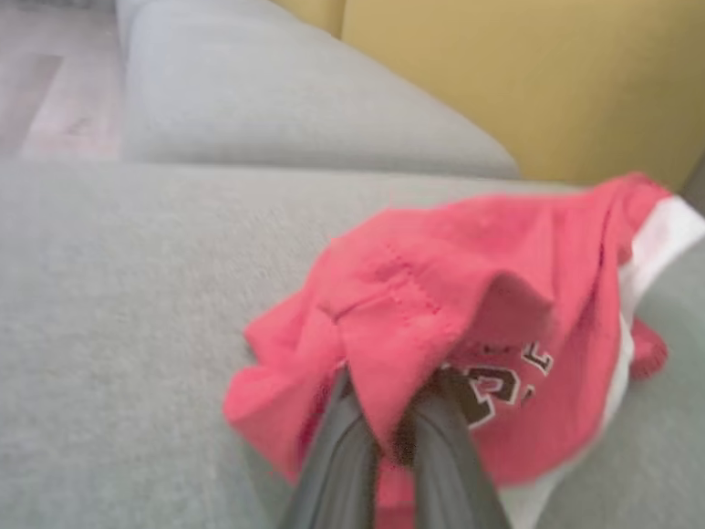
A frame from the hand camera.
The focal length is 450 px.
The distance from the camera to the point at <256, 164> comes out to 21.0 in.
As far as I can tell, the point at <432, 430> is 2.8 in from the camera.
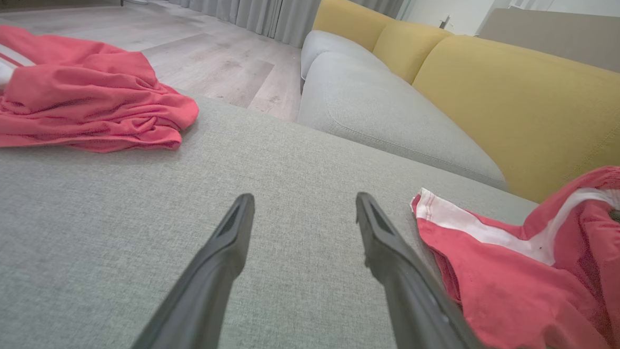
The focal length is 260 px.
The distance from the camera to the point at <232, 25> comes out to 123.8 in.
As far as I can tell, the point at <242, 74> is 68.5 in from the camera.
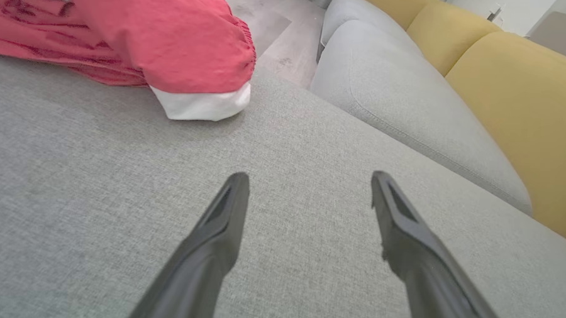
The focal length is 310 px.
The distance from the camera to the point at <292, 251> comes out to 7.9 in.
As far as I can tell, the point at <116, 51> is 8.4 in from the camera.
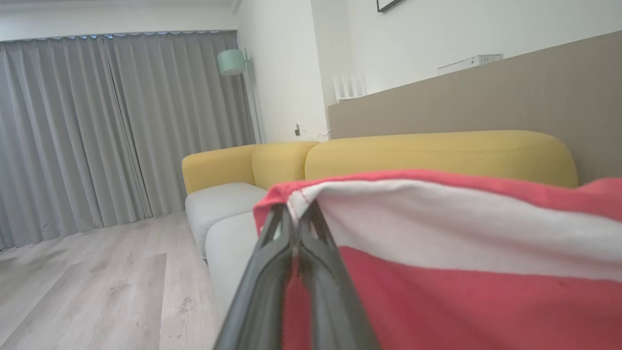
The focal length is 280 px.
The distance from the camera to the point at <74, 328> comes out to 47.9 in.
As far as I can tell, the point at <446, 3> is 52.2 in from the camera.
